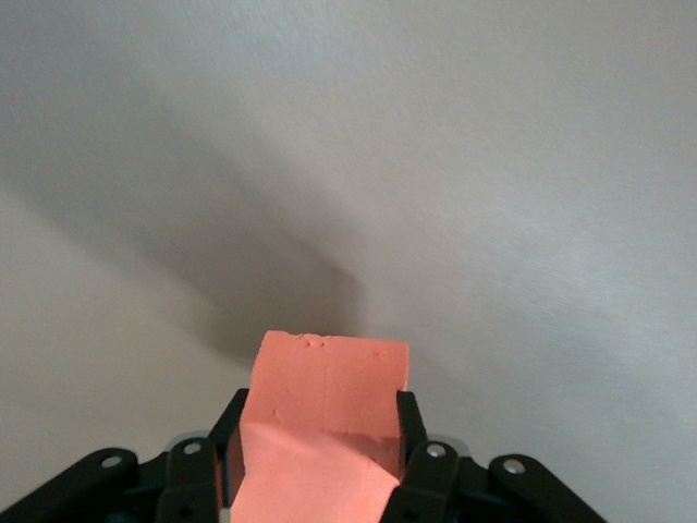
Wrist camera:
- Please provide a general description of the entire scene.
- A black two-fingered gripper with metallic fasteners holds a matte, salmon-orange block at the bottom of the view. Behind it is a plain, pale grey surface, across which a soft, dark shadow extends towards the upper left. No other distinct objects are visible.
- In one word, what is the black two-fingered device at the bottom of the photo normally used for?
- Grasping
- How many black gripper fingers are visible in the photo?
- Two black gripper fingers are visible.
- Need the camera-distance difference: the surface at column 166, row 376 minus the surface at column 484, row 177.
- The range offset of the surface at column 166, row 376 beyond the surface at column 484, row 177 is 4.2 centimetres.
